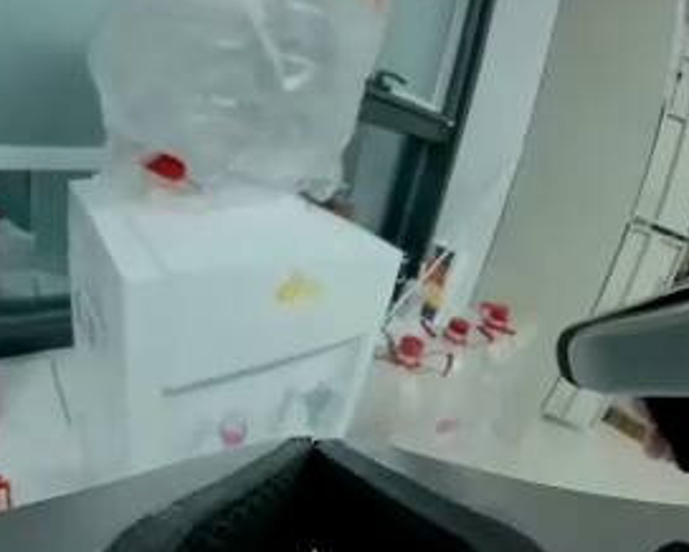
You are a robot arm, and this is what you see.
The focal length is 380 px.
Estimate the camera's range to the spot at pixel (206, 530). (Unit: cm) Round it. Digits only.
6
From the camera's point of view, which is nearer: the spot at pixel (8, 97) or the spot at pixel (416, 1)?
spot at pixel (8, 97)
Give me the depth of the spot at pixel (604, 302). (Unit: cm) Round it. Digits only.
139
Am I right that the spot at pixel (454, 208) is closer to the camera than the spot at pixel (426, 472), or not?
no
Taking 200cm as the threshold, is the spot at pixel (629, 196) beyond it from the camera?
no
Report the point-to-point distance between the spot at pixel (604, 302) and the spot at pixel (416, 1). (Unit: cm) Round it. Digits only.
131
